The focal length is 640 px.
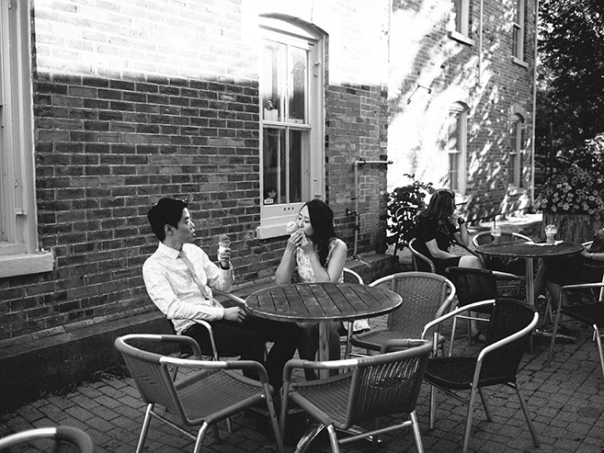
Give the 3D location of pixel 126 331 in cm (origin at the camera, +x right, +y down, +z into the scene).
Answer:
(-140, 83, 508)

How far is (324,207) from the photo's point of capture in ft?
14.8

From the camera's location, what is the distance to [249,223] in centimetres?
654

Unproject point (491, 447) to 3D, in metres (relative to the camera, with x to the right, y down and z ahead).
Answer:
(1.12, 1.31, 3.73)

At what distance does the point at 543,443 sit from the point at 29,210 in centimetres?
378

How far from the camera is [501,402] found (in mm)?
4452

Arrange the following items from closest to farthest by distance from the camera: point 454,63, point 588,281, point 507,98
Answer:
point 588,281
point 454,63
point 507,98

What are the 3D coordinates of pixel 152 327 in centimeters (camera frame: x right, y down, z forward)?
(-125, 84, 531)

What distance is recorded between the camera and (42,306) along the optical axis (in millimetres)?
4658

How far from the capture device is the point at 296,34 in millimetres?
7193

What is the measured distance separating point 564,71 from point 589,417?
1601 centimetres

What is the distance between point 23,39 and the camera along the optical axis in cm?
454

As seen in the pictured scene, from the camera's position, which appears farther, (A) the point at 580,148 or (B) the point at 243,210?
(A) the point at 580,148

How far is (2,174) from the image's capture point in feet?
15.0

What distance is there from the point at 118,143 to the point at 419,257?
3.14 m

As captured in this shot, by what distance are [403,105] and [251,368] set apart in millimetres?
8212

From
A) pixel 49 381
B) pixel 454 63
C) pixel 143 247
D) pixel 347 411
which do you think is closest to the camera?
pixel 347 411

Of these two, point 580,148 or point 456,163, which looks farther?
point 580,148

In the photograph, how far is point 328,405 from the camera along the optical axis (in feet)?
10.3

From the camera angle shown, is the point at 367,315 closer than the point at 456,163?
Yes

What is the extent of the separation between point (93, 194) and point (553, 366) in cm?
398

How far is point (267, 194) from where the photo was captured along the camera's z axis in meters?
7.05

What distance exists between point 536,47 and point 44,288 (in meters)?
15.3
